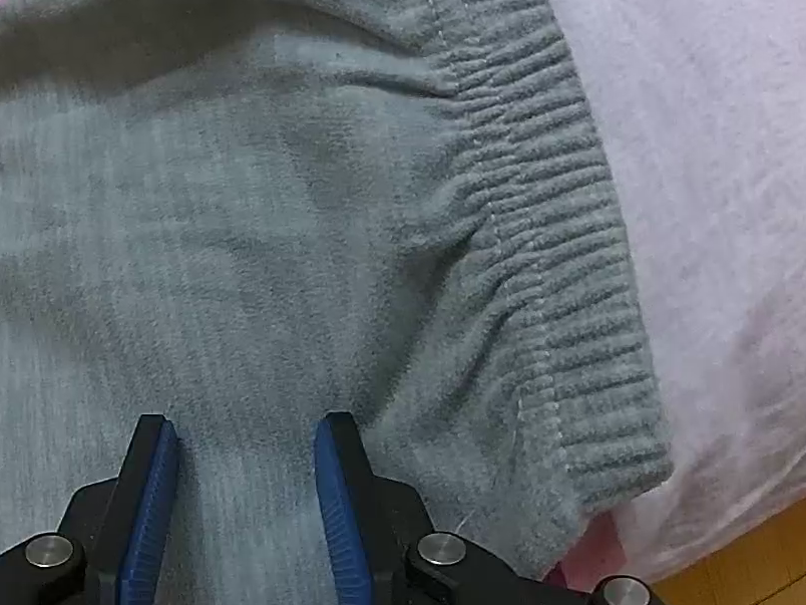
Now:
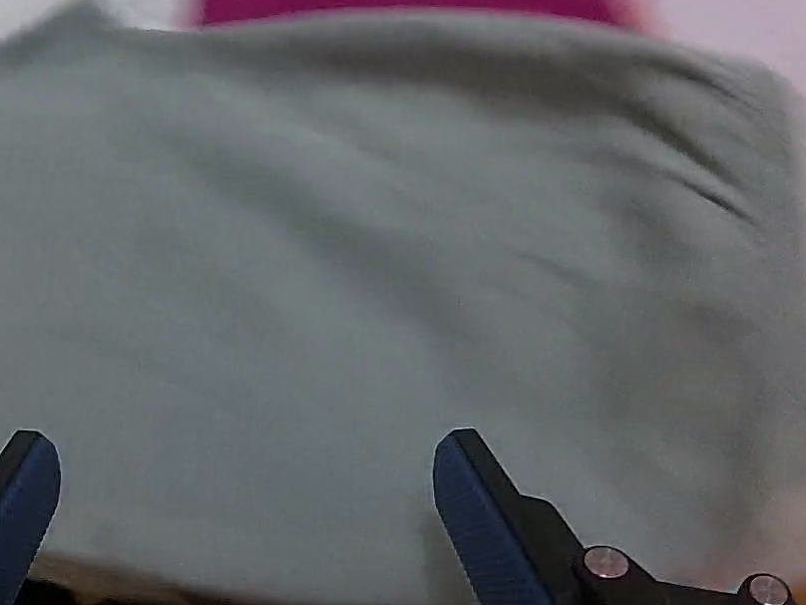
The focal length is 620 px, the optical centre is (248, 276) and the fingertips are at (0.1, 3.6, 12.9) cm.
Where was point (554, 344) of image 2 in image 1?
[232, 341]
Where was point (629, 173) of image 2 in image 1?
[274, 93]
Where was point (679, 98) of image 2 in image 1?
out of view
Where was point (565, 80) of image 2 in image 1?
[185, 5]
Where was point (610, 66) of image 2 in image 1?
out of view
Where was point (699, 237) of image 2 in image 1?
[376, 144]
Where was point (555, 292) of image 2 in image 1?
[221, 274]
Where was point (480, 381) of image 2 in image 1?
[153, 404]
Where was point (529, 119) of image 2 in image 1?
[160, 72]
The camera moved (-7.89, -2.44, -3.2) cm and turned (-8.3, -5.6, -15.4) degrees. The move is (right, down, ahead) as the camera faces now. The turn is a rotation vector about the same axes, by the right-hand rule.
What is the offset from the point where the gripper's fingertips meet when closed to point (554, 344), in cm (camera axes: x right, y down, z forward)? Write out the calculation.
Same point in image 1: (232, 341)
Lens distortion: too large to triangulate
Depth ≈ 15.2 cm
Right of the camera ≈ 8.2 cm
Down from the camera ≈ 1.9 cm
Offset = (right, down, depth) - fingertips = (8.2, 1.9, 15.2) - (0.1, 3.6, 12.9) = (8.1, -1.7, 2.3) cm
Between the fingers? no
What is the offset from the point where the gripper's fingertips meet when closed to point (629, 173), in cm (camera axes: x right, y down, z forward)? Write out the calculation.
Same point in image 1: (274, 93)
Lens distortion: too large to triangulate
Depth ≈ 15.3 cm
Right of the camera ≈ 11.0 cm
Down from the camera ≈ -3.0 cm
Offset = (right, down, depth) - fingertips = (11.0, -3.0, 15.3) - (0.1, 3.6, 12.9) = (10.9, -6.6, 2.4) cm
Between the fingers? no
